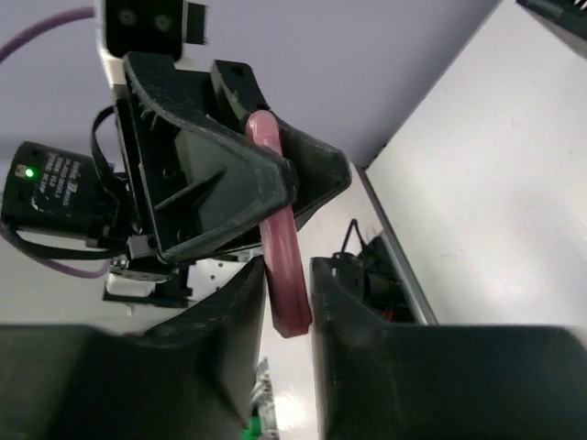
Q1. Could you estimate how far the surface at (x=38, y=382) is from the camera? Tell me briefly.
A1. I'd say 3.1 cm.

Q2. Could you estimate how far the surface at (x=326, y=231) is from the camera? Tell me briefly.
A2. I'd say 80.3 cm.

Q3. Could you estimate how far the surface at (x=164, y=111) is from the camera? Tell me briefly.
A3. I'd say 15.4 cm.

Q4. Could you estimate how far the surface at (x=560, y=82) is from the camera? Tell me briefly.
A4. I'd say 43.4 cm.

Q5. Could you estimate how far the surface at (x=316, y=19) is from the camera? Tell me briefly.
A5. I'd say 54.8 cm.

